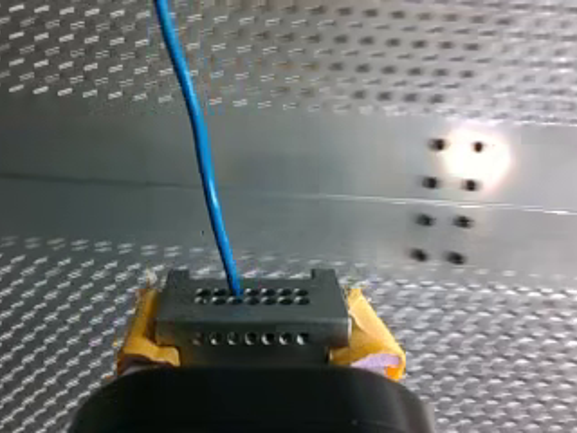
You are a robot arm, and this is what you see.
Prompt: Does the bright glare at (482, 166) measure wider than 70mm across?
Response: no

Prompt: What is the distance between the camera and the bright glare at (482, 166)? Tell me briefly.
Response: In this image, the depth of the bright glare at (482, 166) is roughly 432mm.

